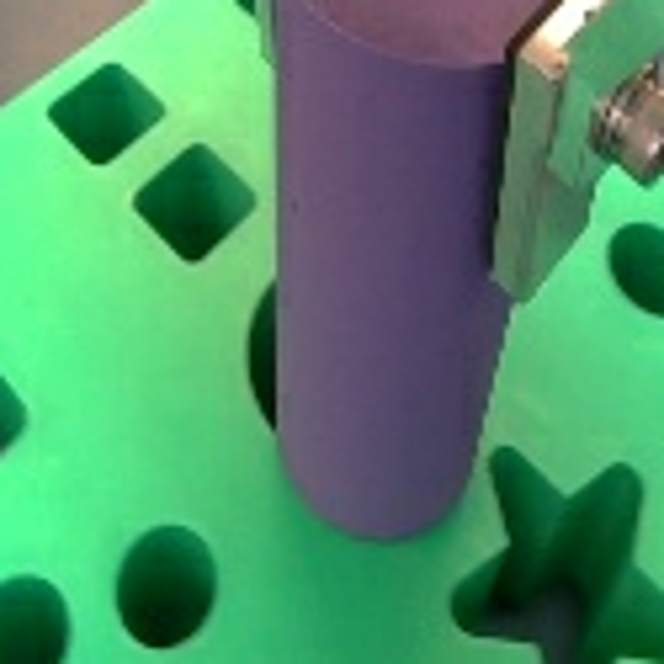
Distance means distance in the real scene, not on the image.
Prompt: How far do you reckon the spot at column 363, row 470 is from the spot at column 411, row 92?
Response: About 72 millimeters

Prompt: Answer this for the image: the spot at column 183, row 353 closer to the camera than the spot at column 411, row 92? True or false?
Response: False

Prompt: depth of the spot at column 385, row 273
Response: About 134 millimeters

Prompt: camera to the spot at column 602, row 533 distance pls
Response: About 219 millimeters

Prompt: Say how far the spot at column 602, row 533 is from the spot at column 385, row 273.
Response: About 117 millimeters

